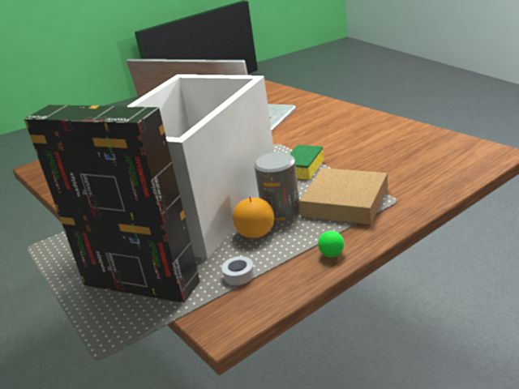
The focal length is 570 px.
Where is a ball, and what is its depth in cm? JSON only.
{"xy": [331, 244], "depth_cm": 91.6}
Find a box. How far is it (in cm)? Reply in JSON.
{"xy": [117, 198], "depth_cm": 82.3}
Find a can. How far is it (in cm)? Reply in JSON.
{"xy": [278, 184], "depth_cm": 101.1}
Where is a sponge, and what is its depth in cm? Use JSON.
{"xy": [307, 160], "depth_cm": 118.1}
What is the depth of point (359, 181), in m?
1.07
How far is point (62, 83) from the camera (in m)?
3.81
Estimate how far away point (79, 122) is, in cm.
77.8
